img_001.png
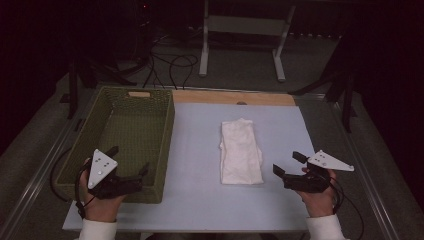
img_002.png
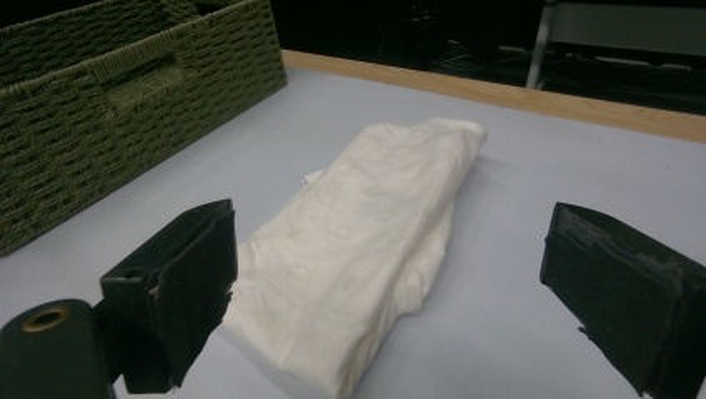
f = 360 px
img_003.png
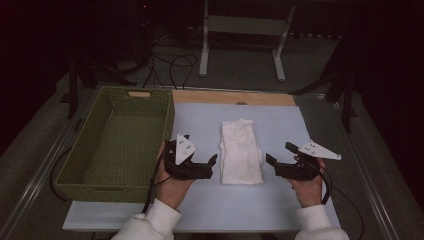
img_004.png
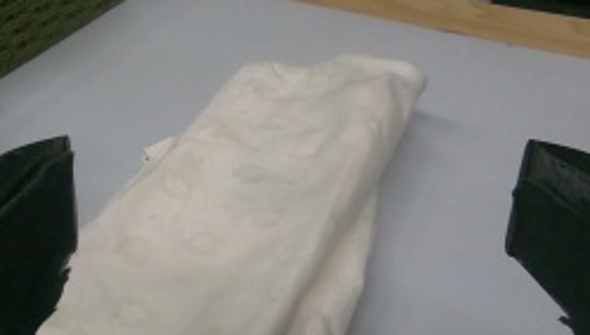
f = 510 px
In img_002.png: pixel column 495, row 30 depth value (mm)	1587
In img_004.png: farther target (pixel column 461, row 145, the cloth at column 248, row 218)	pixel column 461, row 145
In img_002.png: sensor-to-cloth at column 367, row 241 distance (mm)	258
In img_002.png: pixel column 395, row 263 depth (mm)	225
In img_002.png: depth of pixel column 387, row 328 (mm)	221
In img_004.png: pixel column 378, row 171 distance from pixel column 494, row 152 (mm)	87
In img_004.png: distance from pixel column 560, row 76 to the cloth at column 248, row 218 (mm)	240
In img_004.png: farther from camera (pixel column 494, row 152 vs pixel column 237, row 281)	pixel column 494, row 152
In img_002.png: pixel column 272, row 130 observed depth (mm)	432
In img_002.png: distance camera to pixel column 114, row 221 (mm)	336
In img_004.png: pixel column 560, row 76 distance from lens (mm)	356
